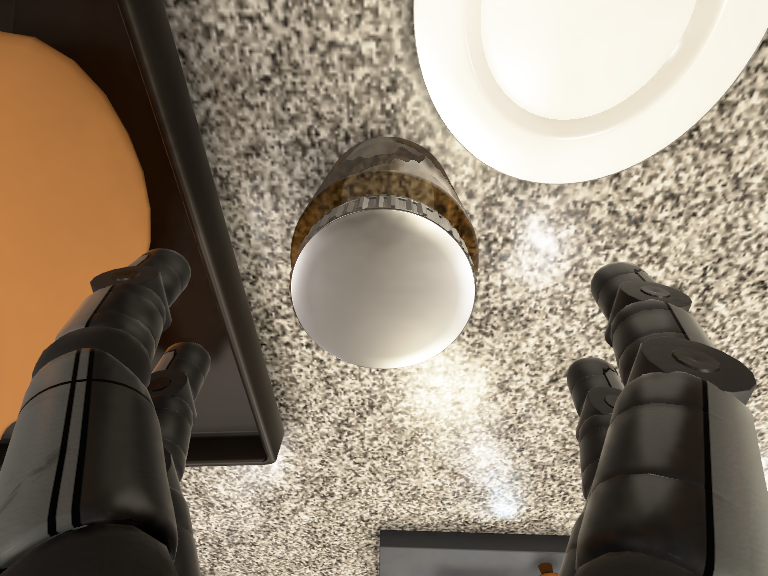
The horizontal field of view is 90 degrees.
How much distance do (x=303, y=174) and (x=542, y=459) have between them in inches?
19.43

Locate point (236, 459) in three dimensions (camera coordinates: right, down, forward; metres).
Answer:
(-0.186, 0.216, 0.485)

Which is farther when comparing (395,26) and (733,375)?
(395,26)

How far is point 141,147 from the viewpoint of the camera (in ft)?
1.12

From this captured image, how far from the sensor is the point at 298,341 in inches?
17.77

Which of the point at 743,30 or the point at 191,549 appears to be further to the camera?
the point at 743,30

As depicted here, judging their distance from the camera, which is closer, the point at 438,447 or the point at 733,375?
the point at 733,375

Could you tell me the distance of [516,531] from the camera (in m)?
0.63

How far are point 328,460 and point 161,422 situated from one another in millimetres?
497

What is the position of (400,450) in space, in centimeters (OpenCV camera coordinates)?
(2.3, 22.8, 54.0)

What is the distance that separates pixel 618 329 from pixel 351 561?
770mm

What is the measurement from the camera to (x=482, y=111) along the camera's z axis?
314mm

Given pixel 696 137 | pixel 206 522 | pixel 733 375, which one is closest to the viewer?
pixel 733 375

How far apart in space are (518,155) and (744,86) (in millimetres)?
187

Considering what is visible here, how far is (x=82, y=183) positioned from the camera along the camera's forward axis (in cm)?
25.1

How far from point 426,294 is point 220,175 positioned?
255 mm

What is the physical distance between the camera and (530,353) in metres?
0.45

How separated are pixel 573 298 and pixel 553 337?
5.3 cm

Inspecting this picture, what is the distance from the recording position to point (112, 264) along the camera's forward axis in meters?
0.28

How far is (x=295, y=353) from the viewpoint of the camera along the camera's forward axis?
46.0 centimetres

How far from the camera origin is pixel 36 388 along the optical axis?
62 millimetres

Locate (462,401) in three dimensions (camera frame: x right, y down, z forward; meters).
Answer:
(0.100, 0.145, 0.492)

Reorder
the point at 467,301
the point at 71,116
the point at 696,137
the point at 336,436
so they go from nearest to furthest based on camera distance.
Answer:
the point at 467,301 < the point at 71,116 < the point at 696,137 < the point at 336,436
